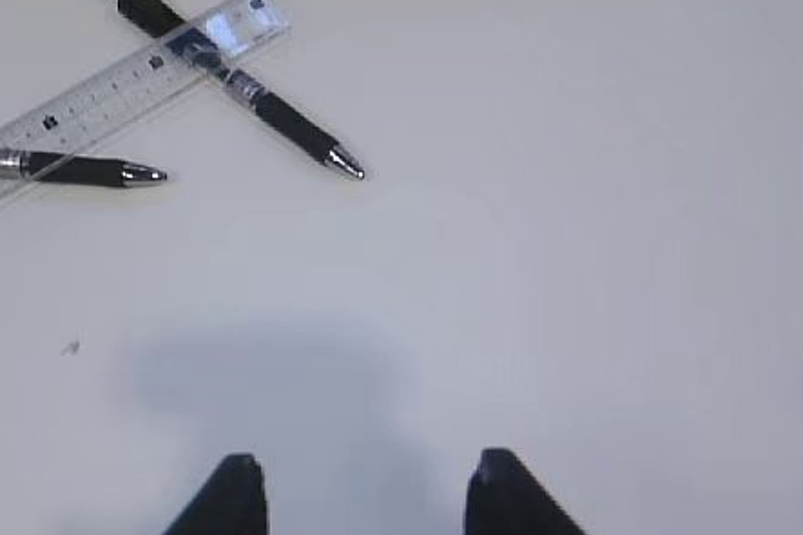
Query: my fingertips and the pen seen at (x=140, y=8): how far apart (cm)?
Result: 31.6 centimetres
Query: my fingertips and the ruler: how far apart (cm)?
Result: 28.6 centimetres
